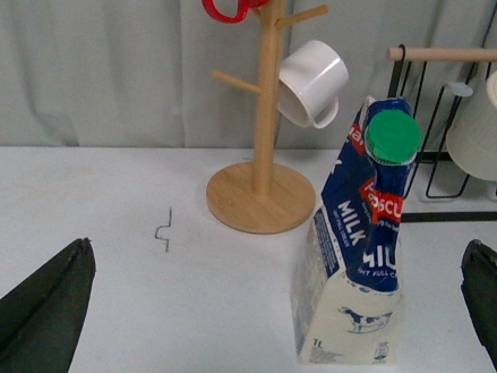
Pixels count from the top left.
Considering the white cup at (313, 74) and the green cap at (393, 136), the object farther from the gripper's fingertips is the white cup.
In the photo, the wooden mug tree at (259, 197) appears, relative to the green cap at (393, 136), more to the left.
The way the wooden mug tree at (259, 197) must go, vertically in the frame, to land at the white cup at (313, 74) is up.
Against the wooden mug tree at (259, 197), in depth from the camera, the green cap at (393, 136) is closer.
